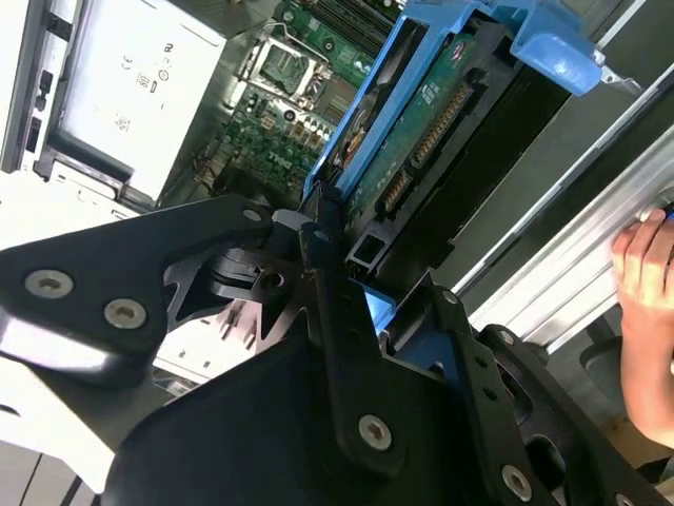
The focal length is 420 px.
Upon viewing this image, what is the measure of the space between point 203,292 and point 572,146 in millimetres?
294

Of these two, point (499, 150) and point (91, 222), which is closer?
point (499, 150)

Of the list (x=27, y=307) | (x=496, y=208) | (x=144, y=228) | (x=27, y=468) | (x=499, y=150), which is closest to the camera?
(x=27, y=307)

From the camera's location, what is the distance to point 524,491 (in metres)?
0.07

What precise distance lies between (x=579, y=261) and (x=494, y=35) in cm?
49.8

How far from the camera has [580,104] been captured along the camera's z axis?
32.9cm

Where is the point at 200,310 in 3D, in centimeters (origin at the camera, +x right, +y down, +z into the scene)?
(-3.3, 1.5, 10.2)

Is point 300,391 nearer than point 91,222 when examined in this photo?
Yes

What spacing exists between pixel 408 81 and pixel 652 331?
0.57 meters

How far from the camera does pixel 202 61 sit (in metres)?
0.26

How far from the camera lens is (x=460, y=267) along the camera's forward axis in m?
0.35

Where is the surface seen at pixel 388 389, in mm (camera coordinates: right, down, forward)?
(9, 24, 73)

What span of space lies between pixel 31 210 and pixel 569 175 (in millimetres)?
389

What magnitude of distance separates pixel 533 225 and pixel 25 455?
139.4 centimetres

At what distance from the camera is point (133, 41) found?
253 millimetres

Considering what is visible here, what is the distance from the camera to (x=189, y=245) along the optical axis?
8.9 centimetres

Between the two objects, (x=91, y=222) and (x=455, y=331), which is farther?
(x=91, y=222)

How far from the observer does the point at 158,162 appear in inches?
11.66

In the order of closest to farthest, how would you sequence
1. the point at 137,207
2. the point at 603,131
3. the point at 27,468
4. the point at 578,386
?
the point at 603,131 → the point at 137,207 → the point at 27,468 → the point at 578,386

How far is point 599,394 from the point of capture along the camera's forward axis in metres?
1.88

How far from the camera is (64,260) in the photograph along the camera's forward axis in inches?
2.79

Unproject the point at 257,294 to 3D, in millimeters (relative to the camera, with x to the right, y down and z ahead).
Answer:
(-20, 11, 109)
